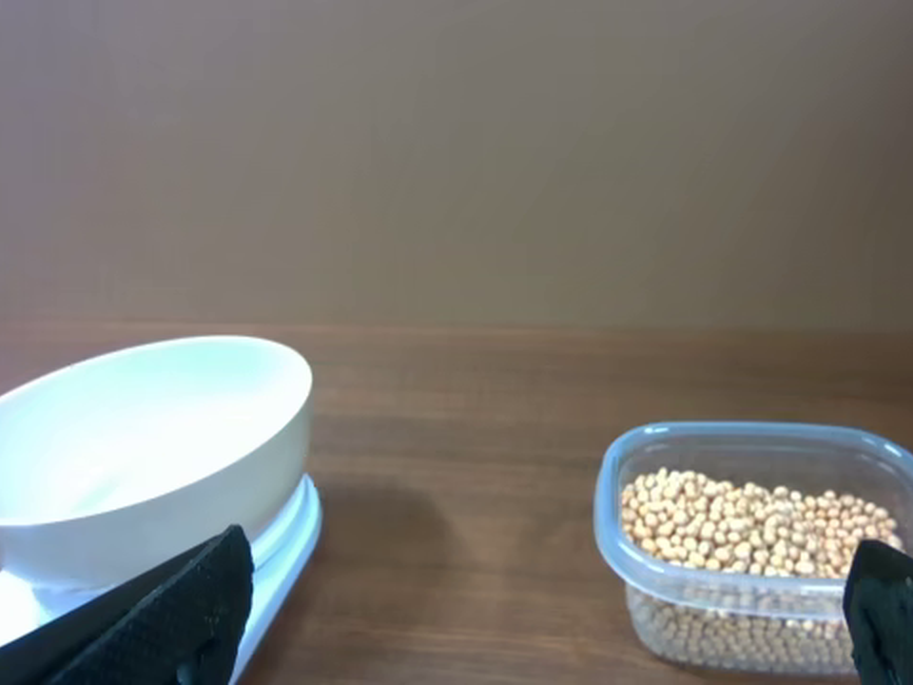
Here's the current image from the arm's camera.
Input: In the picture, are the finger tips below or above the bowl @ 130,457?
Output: below
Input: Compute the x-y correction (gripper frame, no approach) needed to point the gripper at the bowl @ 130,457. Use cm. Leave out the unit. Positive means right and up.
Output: [-24.9, -14.0]
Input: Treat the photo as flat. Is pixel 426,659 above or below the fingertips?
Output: below
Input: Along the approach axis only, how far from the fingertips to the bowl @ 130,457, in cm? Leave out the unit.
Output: 22.5
